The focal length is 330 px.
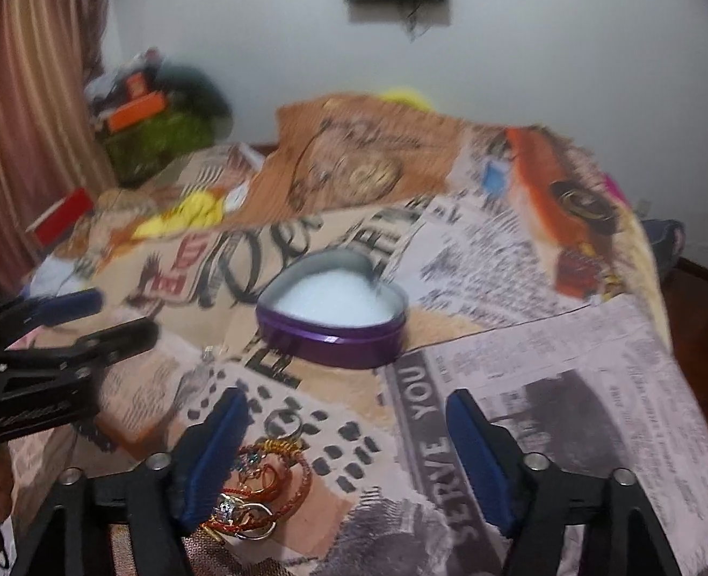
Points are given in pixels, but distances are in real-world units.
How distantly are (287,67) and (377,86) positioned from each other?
43.9cm

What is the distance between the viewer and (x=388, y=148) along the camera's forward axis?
1.950 ft

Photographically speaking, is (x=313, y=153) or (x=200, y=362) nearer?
(x=200, y=362)

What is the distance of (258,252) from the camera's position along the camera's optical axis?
13.36 inches

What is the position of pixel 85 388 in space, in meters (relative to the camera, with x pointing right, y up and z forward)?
(-0.106, -0.038, 0.095)

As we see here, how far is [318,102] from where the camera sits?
0.643 metres

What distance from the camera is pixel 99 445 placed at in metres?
0.163

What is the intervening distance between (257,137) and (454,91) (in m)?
1.022

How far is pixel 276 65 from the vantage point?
4.228 ft

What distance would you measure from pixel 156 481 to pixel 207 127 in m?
1.909

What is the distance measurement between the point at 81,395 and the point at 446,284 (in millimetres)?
266

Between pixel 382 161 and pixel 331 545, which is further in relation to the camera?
pixel 382 161

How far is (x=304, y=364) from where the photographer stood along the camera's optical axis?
8.39 inches

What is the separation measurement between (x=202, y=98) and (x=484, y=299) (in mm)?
1686

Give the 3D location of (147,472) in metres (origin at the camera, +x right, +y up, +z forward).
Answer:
(-0.051, -0.044, 0.060)

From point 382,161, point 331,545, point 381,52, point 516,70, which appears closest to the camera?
point 331,545

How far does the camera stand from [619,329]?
0.728 ft

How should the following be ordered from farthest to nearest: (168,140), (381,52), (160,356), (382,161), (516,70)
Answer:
1. (168,140)
2. (381,52)
3. (516,70)
4. (382,161)
5. (160,356)

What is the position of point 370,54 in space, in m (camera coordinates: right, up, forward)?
(0.080, 1.000, 1.161)

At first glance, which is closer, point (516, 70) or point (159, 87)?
point (516, 70)

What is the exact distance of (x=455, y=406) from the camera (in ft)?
0.339

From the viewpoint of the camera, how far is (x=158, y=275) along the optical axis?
1.042 feet

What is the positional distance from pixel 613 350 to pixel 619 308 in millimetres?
68
